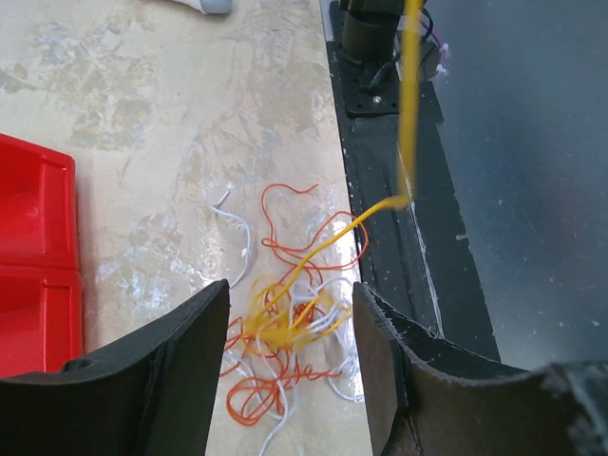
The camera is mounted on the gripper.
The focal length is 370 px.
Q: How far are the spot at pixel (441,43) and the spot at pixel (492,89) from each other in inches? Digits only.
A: 3.7
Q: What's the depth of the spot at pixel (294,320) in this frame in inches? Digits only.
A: 13.1
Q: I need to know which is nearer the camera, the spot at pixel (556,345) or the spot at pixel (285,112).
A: spot at pixel (556,345)
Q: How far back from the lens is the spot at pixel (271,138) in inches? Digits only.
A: 16.4
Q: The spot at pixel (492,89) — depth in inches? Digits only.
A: 17.9
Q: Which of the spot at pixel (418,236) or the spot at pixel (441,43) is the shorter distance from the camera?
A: spot at pixel (418,236)
